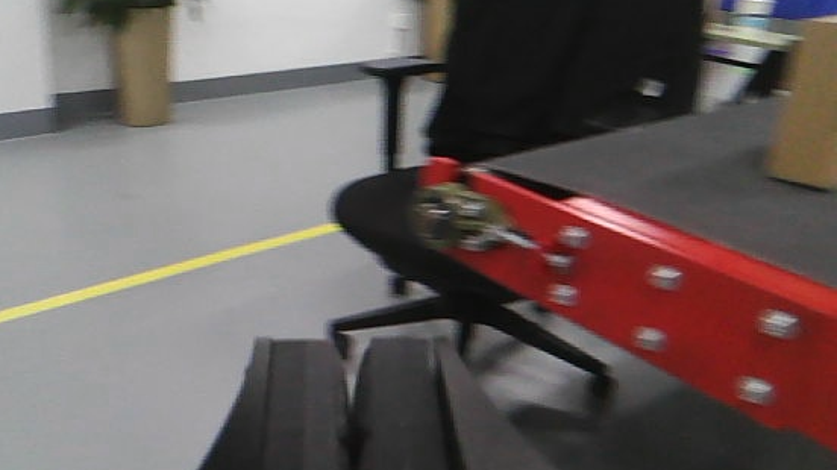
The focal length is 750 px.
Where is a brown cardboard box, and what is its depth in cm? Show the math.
Position in the image: (802, 122)
Opposite edges: (801, 32), (801, 185)
Span in pixels = 185 - 32 = 153 px
Physical span ≈ 16.5 cm
Distance = focal length · physical span / span in pixels = 750 · 16.5 / 153 = 80.9 cm
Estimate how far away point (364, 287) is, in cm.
216.5
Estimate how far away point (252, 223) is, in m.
2.53
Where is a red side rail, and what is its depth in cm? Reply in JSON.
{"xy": [654, 288], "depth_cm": 63.2}
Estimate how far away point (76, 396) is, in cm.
163.6
